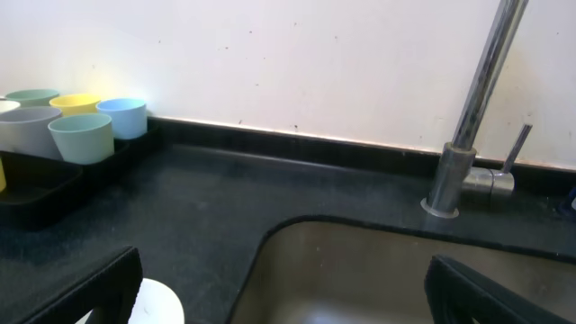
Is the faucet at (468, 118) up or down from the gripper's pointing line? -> down
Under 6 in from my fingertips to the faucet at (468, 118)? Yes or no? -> no
